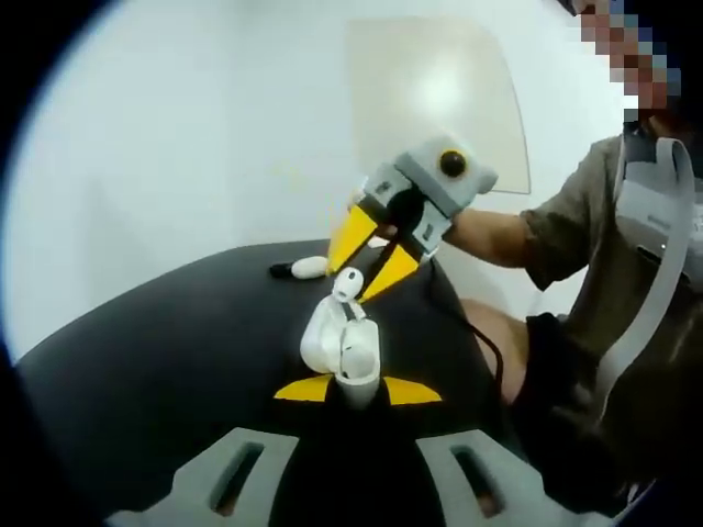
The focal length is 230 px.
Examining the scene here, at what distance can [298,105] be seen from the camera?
65.7 centimetres

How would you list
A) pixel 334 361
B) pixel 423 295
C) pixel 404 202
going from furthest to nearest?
pixel 423 295 → pixel 404 202 → pixel 334 361

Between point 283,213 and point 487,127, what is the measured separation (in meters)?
0.771

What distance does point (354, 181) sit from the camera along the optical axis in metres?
0.714

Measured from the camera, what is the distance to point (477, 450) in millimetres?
48

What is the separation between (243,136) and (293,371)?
36.29 inches

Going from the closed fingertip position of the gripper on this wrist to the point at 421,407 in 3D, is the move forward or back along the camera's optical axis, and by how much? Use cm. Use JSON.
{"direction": "back", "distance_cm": 4.7}

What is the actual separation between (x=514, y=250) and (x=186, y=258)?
2.752 ft

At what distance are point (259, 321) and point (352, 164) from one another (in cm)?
63.0

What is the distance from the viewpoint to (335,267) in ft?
0.422

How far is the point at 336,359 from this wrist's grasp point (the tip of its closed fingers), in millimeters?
20

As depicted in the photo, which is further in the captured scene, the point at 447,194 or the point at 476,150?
the point at 476,150

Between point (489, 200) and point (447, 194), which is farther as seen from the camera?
point (489, 200)

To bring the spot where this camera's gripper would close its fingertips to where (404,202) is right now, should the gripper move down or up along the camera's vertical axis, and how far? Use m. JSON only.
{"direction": "up", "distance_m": 0.115}

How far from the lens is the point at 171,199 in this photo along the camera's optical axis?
1.664ft

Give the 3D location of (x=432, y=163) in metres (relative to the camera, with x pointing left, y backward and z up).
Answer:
(-0.062, -0.178, 0.093)

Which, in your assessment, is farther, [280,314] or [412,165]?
[280,314]

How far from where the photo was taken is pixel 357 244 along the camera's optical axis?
13.8 cm

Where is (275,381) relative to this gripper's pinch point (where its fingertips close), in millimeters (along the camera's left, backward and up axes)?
(51, -5, -20)

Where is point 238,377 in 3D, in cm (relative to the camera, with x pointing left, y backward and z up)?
(8.3, -13.2, -7.2)

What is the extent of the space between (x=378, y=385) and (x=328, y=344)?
3.2 centimetres

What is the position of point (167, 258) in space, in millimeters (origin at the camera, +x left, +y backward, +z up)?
(567, -512, 38)

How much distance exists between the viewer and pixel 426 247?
0.573 ft

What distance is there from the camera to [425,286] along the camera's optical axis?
0.902 ft

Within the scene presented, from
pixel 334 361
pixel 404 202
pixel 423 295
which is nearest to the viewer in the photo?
pixel 334 361

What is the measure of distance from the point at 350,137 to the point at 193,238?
61.8cm

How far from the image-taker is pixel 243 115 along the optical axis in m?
0.685
